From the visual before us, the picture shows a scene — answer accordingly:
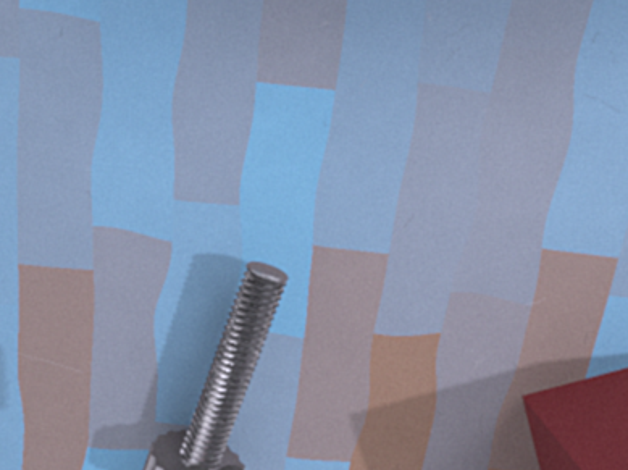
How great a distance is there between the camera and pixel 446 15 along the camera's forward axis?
0.17 meters

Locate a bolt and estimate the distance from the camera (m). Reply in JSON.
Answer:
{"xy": [218, 391], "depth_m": 0.168}

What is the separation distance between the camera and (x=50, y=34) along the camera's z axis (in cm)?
16.3

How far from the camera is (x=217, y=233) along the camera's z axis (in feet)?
0.58

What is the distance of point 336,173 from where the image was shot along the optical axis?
0.18 meters

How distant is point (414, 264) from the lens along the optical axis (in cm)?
18.3

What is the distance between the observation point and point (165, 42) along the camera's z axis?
0.17 m

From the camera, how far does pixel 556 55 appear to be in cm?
17.3

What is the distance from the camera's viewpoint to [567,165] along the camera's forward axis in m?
0.18
